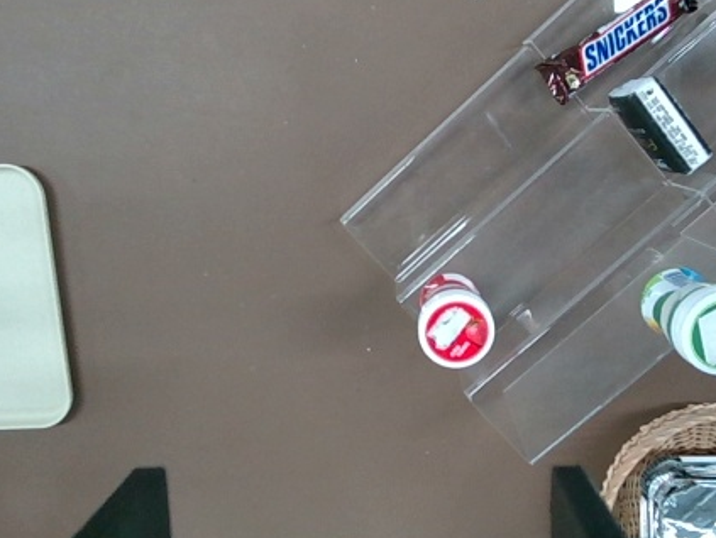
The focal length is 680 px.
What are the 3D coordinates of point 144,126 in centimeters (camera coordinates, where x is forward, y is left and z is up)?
(62.6, 19.4, 13.1)

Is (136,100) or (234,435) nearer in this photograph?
(136,100)

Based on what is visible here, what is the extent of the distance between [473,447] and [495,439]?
23 mm

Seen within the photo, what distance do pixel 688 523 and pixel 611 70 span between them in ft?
1.338

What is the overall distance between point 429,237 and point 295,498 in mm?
295

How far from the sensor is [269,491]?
2.261ft

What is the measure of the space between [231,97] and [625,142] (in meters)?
0.360

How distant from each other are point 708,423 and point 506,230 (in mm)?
263

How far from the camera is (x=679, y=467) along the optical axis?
1.955ft

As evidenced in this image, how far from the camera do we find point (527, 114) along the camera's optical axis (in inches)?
23.29

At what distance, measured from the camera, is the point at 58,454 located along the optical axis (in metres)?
0.705

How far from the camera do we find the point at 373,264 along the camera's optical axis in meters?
0.635

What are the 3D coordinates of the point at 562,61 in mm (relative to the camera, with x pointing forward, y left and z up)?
(506, -159, 161)

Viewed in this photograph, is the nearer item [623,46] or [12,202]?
[623,46]

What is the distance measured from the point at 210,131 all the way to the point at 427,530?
1.456ft

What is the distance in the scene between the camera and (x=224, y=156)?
624 mm

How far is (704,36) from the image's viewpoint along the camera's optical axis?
0.554m

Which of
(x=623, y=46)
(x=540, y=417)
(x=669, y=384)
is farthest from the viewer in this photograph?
(x=669, y=384)

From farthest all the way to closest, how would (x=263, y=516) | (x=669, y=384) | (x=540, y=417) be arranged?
1. (x=263, y=516)
2. (x=669, y=384)
3. (x=540, y=417)

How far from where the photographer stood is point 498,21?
57.8cm

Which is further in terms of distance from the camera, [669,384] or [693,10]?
[669,384]

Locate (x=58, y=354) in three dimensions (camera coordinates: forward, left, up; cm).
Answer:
(67.7, 28.7, -8.2)

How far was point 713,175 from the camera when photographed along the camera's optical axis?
0.526 meters
